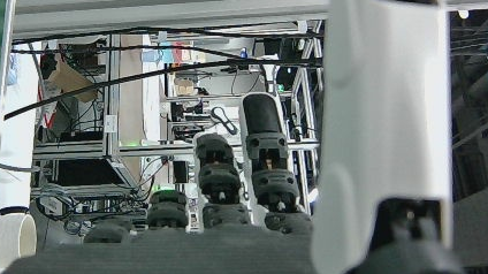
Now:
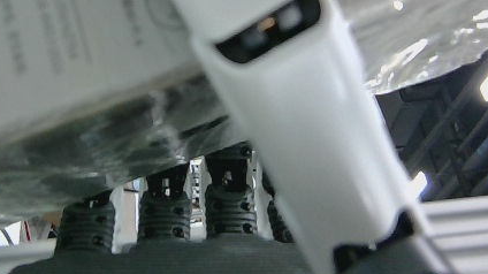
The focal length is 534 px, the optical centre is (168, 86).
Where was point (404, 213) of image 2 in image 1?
on the gripper
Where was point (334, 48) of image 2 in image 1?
moved
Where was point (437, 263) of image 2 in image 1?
on the gripper
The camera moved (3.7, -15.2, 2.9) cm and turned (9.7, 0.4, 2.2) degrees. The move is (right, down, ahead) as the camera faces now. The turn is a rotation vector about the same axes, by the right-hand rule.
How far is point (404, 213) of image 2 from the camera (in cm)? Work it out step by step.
Match in image 1: it moves with the camera, so can't triangulate
Estimated depth ~ 7.8 cm
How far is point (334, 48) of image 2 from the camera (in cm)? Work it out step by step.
Match in image 1: it moved, so can't triangulate
Estimated depth ~ 7.7 cm
